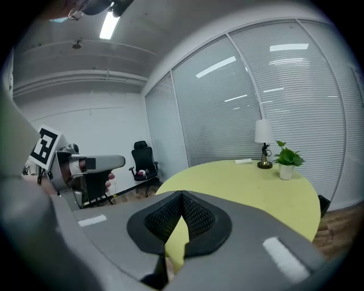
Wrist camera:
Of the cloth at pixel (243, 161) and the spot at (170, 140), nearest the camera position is the cloth at pixel (243, 161).
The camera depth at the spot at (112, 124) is 5.4 feet.
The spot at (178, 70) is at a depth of 3.8 feet.
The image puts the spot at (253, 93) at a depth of 2.1 feet.
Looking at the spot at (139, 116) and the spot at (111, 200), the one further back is the spot at (139, 116).
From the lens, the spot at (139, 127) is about 6.9 feet away.
